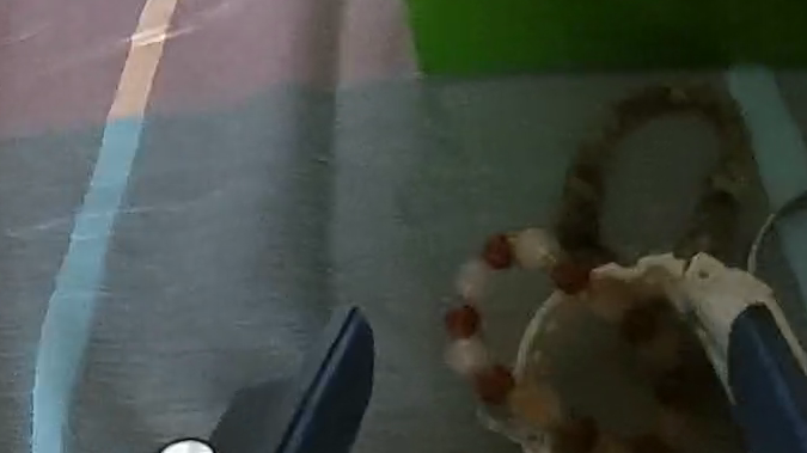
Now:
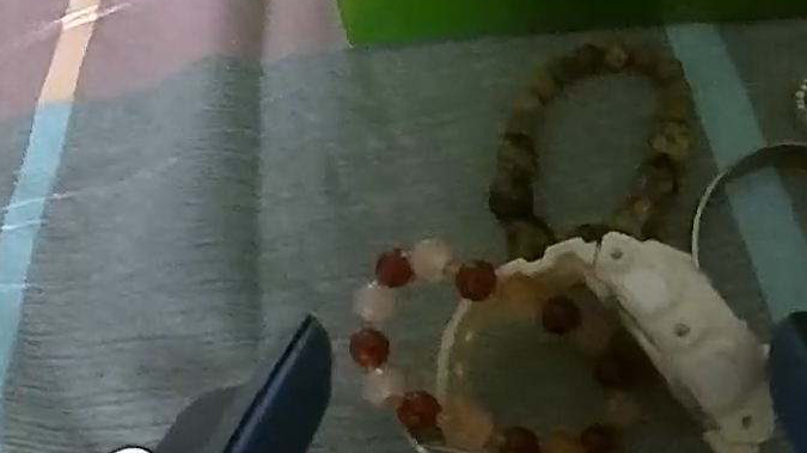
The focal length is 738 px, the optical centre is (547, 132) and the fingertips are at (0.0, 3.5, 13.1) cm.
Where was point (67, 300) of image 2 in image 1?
[138, 311]
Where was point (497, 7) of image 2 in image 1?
[565, 45]
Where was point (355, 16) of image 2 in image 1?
[428, 48]
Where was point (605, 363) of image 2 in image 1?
[668, 380]
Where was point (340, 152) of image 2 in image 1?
[411, 179]
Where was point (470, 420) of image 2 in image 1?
[538, 403]
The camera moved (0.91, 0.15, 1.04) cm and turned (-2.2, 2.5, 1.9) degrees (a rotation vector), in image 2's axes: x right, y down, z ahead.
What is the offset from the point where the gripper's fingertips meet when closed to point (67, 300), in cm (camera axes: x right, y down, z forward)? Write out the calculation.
Match in image 1: (138, 311)
Lens distortion: too large to triangulate
Depth: about 16.1 cm
Right of the camera: about -12.7 cm
Down from the camera: about 4.5 cm
Offset = (right, down, depth) - fingertips = (-12.7, 4.5, 16.1) - (0.0, 3.5, 13.1) = (-12.7, 1.0, 3.0) cm
Between the fingers? no
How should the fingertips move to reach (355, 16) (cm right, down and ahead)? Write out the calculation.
Match in image 1: (428, 48)
Lens distortion: too large to triangulate
Depth: about 20.1 cm
Right of the camera: about -5.4 cm
Down from the camera: about -3.3 cm
Offset = (right, down, depth) - fingertips = (-5.4, -3.3, 20.1) - (0.0, 3.5, 13.1) = (-5.4, -6.8, 7.0) cm
Between the fingers? no
